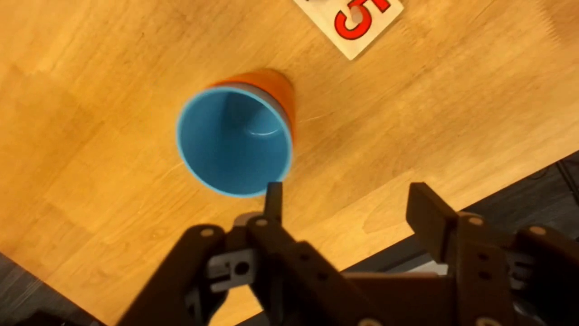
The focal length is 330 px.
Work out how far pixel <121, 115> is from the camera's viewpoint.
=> Its depth is about 33.7 centimetres.
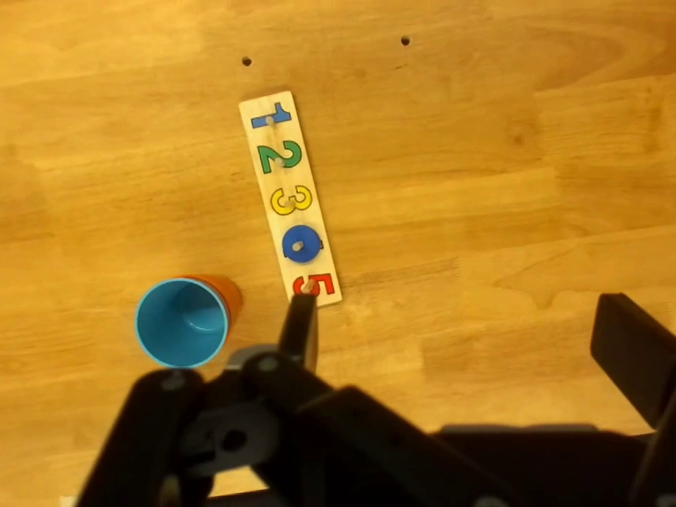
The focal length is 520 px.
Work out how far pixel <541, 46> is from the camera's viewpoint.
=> Its depth is about 50.9 centimetres.
